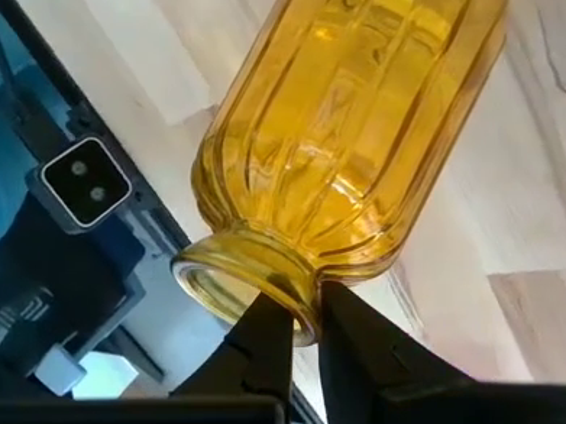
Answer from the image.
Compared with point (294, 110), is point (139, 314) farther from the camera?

yes

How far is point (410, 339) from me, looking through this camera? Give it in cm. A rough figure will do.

I'd estimate 8 cm.

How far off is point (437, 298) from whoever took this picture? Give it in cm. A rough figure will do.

It's roughly 24 cm from the lens.

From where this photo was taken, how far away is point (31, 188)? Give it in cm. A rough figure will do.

27 cm.

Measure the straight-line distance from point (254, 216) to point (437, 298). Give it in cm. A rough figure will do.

About 17 cm.

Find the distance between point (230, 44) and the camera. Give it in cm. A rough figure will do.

The depth is 21 cm.

